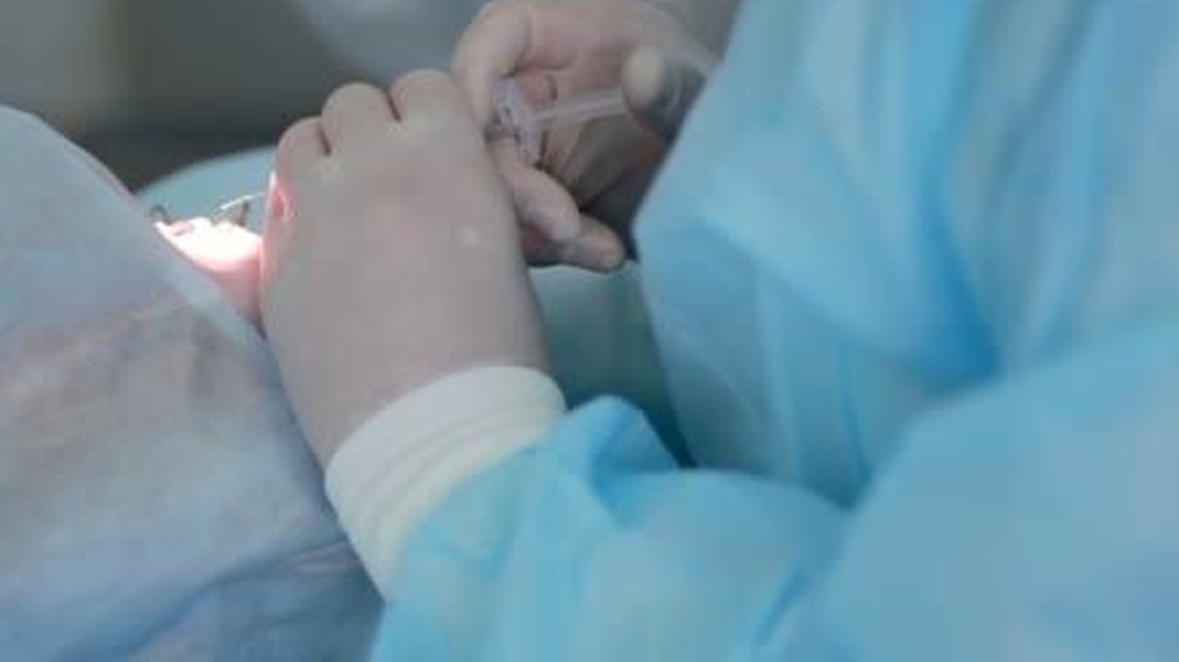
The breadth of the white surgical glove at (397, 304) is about 93 millimeters.
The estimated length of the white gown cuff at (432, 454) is 83 millimeters.
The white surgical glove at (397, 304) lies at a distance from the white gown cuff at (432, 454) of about 57 millimeters.
